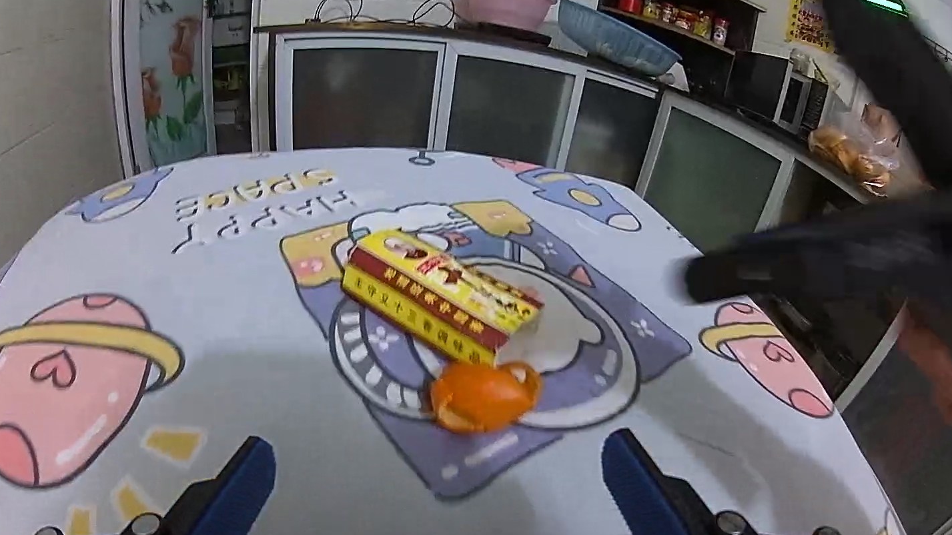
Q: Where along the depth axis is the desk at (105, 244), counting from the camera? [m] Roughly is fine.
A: The desk at (105, 244) sits about 0.28 m away.
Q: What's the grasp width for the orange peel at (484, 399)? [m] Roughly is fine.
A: Approximately 0.03 m.
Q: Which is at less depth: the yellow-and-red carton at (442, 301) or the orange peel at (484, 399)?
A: the orange peel
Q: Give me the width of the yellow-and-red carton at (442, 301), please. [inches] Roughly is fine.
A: Approximately 2 in.
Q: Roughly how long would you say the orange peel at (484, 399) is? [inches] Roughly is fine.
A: Best guess, 2 in.
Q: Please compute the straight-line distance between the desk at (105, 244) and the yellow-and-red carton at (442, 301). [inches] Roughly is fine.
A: approx 12 in
